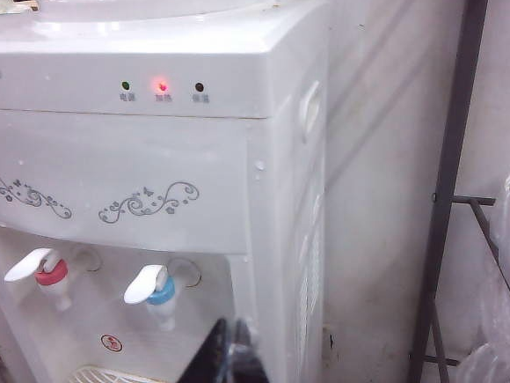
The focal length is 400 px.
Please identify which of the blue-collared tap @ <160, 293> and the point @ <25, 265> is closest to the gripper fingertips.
The blue-collared tap is the closer one.

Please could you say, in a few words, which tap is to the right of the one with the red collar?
The tap with the blue collar.

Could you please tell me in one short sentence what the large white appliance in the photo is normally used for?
It is normally used for dispensing hot and cooler drinking water.

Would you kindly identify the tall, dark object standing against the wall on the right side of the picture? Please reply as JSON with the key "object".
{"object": "metal rack frame"}

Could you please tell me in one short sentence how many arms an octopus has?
An octopus has eight arms.

